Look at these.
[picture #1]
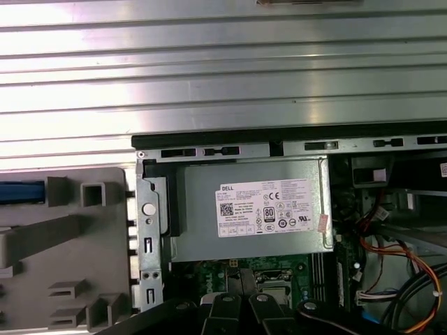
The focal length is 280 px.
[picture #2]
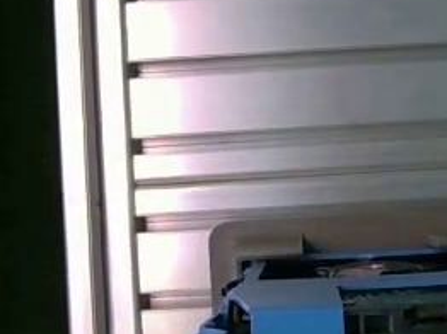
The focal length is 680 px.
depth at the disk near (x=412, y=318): 18.8cm.
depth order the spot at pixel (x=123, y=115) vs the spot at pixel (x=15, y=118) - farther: The spot at pixel (x=15, y=118).
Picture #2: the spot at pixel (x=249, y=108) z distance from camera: 34.8cm.
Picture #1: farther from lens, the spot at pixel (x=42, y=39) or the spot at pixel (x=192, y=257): The spot at pixel (x=42, y=39).
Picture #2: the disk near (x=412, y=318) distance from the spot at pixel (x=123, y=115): 20.9cm.
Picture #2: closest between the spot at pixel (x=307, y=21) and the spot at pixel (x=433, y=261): The spot at pixel (x=433, y=261).
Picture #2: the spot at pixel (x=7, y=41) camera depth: 120.5cm.
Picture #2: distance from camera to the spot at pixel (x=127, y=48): 35.9cm.
